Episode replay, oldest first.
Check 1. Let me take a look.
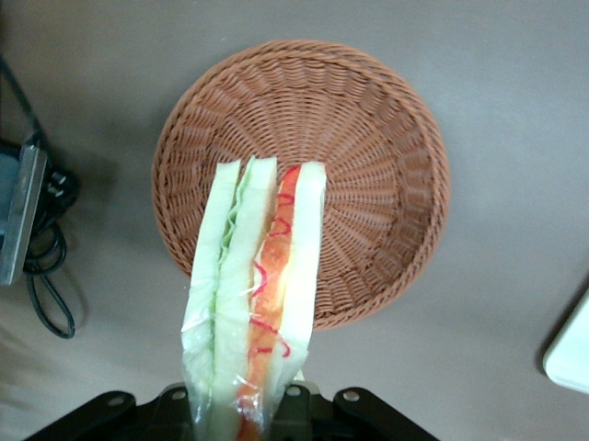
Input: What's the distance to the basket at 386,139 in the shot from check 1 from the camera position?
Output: about 372 mm
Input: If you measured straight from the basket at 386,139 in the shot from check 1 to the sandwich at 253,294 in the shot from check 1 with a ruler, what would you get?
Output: about 292 mm
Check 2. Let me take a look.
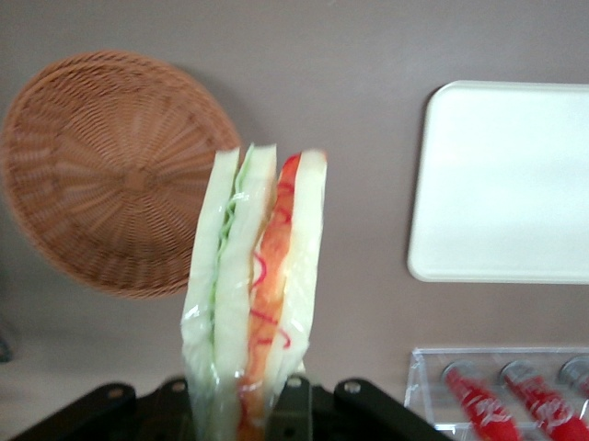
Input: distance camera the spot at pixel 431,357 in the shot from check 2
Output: about 562 mm
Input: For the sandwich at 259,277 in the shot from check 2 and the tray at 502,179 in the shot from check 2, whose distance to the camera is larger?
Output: the tray
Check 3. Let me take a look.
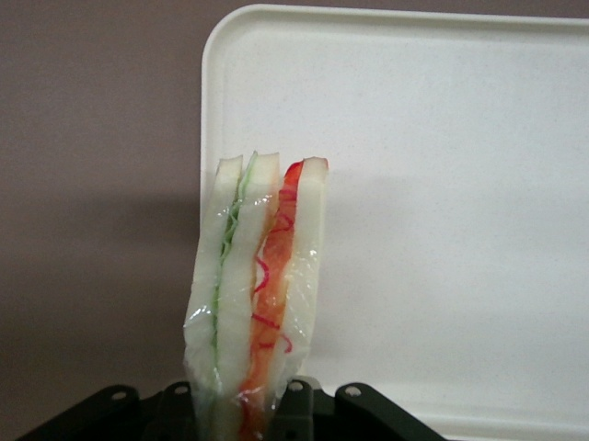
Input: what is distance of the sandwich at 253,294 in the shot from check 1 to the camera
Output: about 125 mm
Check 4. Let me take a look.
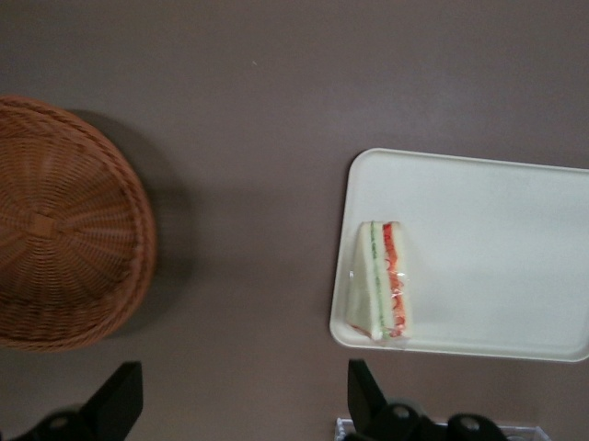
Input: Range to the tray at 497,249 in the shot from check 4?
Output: about 468 mm
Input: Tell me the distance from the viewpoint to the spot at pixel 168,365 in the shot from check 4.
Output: about 495 mm
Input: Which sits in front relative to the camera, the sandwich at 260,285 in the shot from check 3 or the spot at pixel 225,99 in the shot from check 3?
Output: the sandwich at 260,285 in the shot from check 3
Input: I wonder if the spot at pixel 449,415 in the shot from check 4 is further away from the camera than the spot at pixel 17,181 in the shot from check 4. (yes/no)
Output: yes
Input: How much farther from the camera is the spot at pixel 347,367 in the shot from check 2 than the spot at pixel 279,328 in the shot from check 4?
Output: 80 mm
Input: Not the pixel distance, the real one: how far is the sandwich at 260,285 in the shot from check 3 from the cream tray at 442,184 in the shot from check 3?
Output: about 147 mm
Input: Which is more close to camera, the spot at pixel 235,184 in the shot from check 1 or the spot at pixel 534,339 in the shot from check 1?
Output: the spot at pixel 235,184 in the shot from check 1
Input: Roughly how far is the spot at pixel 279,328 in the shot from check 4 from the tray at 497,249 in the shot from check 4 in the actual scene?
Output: about 309 mm
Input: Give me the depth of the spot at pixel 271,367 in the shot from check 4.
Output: about 499 mm
